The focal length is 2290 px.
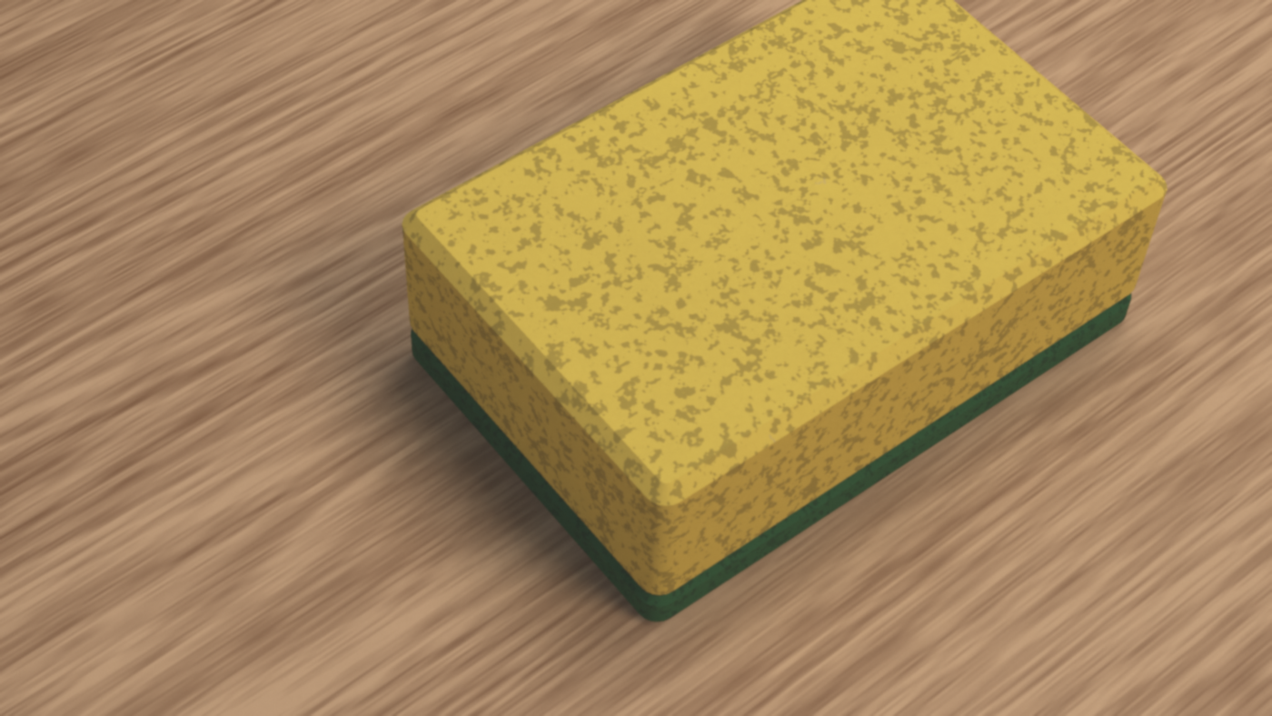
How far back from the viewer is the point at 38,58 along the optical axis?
1.206 ft

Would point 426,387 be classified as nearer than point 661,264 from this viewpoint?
No

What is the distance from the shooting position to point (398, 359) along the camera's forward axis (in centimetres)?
33.3

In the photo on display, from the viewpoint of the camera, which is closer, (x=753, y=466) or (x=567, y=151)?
(x=753, y=466)

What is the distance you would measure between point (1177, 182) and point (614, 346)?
0.111 m

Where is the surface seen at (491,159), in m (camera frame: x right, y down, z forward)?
(-0.023, -0.031, 0.357)

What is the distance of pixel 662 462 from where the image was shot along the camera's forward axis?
28.6cm

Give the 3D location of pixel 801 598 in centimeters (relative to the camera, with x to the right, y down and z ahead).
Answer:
(2.3, 3.3, 31.1)

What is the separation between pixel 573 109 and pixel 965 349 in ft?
0.283

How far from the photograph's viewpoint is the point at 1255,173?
361mm

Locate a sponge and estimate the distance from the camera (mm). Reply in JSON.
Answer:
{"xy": [772, 281], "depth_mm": 304}

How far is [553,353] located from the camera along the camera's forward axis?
0.970ft

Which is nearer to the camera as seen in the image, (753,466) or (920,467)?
(753,466)

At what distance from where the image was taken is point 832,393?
0.294 meters

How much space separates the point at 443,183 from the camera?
35.4 cm

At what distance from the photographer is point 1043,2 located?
383 millimetres

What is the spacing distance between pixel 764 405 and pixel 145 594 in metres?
0.088

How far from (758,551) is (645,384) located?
0.033 metres
